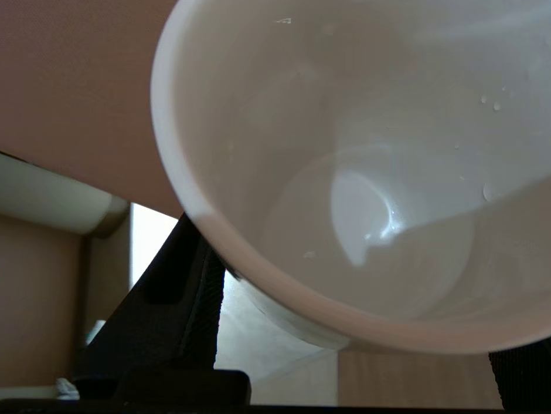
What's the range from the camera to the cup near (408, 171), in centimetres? I'd say 13 centimetres.
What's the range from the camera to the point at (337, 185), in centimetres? I'd say 15 centimetres.
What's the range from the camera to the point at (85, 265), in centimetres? I'd say 183 centimetres.
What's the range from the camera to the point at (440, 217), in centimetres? I'd say 12 centimetres.
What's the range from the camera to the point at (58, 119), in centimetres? I'd say 31 centimetres.
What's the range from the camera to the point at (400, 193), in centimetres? I'd say 14 centimetres.
